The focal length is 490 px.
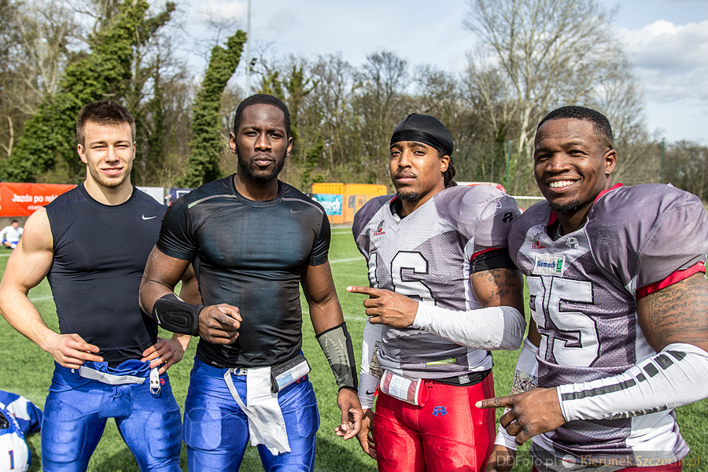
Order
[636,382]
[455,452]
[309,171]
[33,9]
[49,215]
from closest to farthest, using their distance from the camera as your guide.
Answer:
[636,382], [455,452], [49,215], [33,9], [309,171]

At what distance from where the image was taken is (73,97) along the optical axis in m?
23.8

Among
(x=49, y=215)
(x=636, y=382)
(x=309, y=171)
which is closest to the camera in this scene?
(x=636, y=382)

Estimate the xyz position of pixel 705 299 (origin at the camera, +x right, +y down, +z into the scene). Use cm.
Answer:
(107, 19, 150)

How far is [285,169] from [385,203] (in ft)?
102

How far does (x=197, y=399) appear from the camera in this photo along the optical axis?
2342 mm

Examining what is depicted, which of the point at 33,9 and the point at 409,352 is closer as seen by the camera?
the point at 409,352

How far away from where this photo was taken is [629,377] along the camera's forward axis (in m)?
1.51

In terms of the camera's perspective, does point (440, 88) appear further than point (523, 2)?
Yes

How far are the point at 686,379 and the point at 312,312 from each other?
1762mm

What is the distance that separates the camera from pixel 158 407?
261cm

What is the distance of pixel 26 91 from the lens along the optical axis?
83.2 ft

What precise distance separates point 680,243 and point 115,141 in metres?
2.67

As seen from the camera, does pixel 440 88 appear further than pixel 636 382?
Yes

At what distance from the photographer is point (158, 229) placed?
2.79 m

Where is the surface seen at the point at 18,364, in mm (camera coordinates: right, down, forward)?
(-3742, 1434, 5508)

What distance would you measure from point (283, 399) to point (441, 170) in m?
1.38

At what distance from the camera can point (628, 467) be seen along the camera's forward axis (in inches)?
66.2

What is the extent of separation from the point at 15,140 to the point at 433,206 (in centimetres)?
3098

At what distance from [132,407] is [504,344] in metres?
1.90

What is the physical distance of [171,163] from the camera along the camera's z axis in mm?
32406

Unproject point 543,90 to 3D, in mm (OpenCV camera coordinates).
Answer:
(10710, -8182, 27844)

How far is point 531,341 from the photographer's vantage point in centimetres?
213
